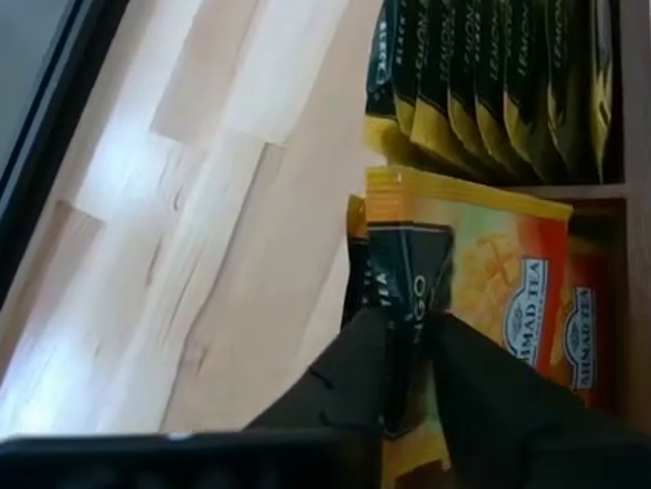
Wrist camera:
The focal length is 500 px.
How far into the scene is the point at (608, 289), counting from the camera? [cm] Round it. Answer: It's roughly 14 centimetres from the lens.
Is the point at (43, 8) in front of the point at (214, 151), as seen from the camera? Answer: No
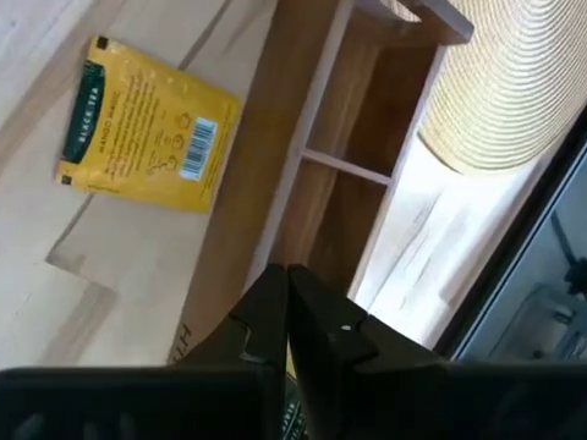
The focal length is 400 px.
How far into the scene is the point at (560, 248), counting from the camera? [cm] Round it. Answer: It's roughly 265 centimetres from the lens.
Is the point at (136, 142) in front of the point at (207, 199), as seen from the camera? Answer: Yes
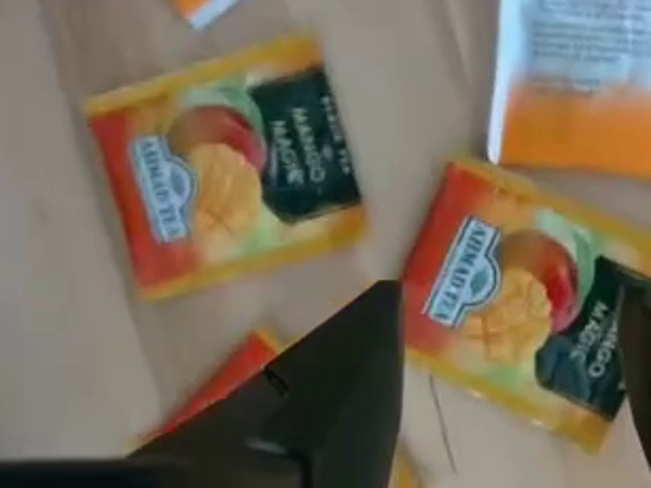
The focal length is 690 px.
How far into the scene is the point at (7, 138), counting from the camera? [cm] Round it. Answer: It's roughly 24 centimetres from the lens.
